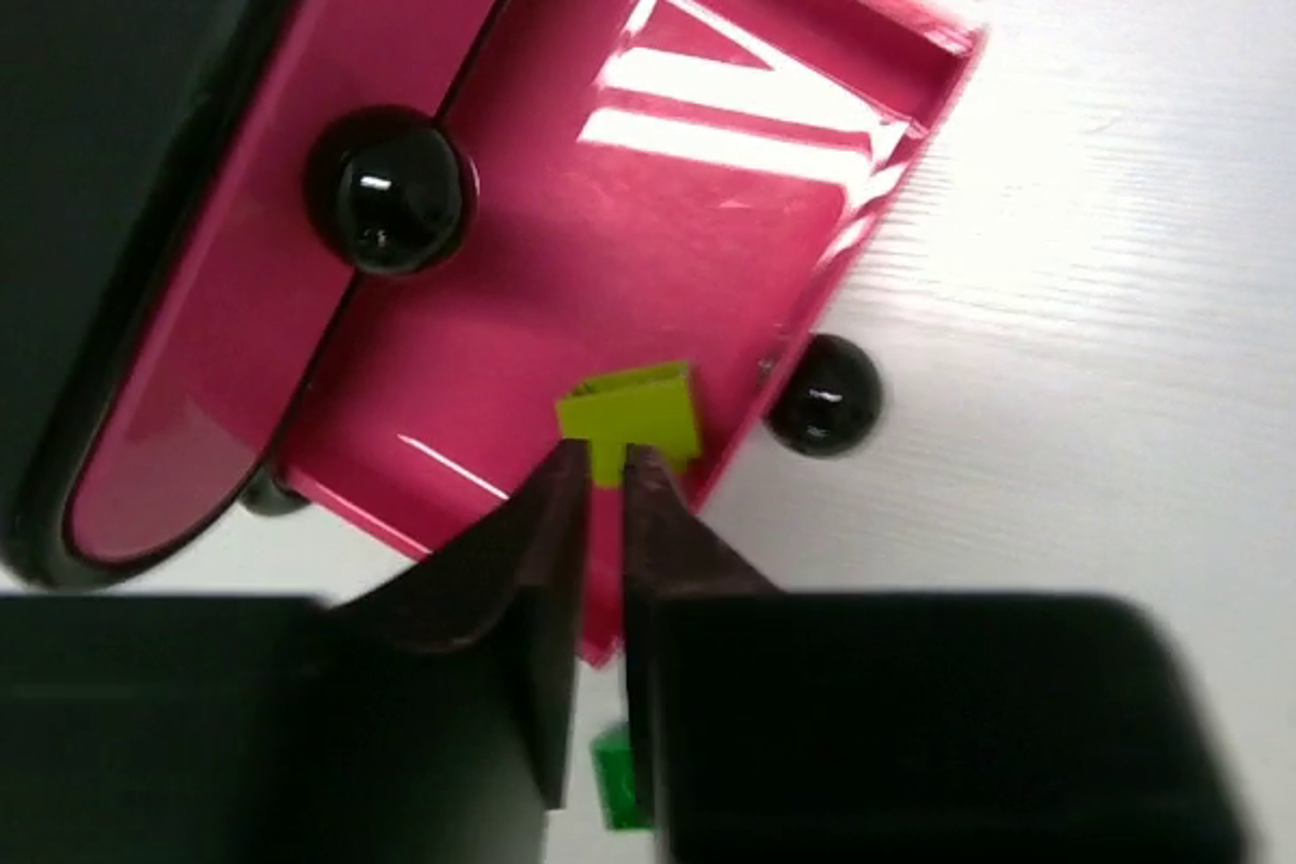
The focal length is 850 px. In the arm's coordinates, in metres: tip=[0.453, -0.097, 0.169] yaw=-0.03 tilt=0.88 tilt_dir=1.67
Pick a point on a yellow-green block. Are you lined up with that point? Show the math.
Yellow-green block: at (636, 407)
Spot straight below the gripper: (605, 462)
Error right in the image: about -0.003 m
Error up in the image: about 0.006 m
Image right, in the arm's axes = (cos(yaw), sin(yaw)) = (cos(-0.03), sin(-0.03)) = (1.000, -0.030)
Image up, in the arm's axes = (-sin(yaw), cos(yaw)) = (0.030, 1.000)
Move = error right * image right + error up * image up = -0.003 * (1.000, -0.030) + 0.006 * (0.030, 1.000) = (-0.003, 0.006) m
Target = tip + move = (0.453, -0.097) + (-0.003, 0.006) = (0.450, -0.091) m
Length of the move = sqrt((-0.003)^2 + 0.006^2) = 0.007 m
Lined up (within 0.02 m)? 0.007 < 0.02, so yes
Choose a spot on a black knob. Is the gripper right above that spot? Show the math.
Black knob: at (828, 407)
Spot straight below the gripper: (605, 462)
Error right in the image: about 0.042 m
Error up in the image: about 0.006 m
Image right, in the arm's axes = (cos(yaw), sin(yaw)) = (cos(-0.03), sin(-0.03)) = (1.000, -0.030)
Image up, in the arm's axes = (-sin(yaw), cos(yaw)) = (0.030, 1.000)
Move = error right * image right + error up * image up = 0.042 * (1.000, -0.030) + 0.006 * (0.030, 1.000) = (0.042, 0.005) m
Target = tip + move = (0.453, -0.097) + (0.042, 0.005) = (0.495, -0.092) m
Length of the move = sqrt(0.042^2 + 0.005^2) = 0.042 m
Lined up (within 0.02 m)? 0.042 >= 0.02, so no
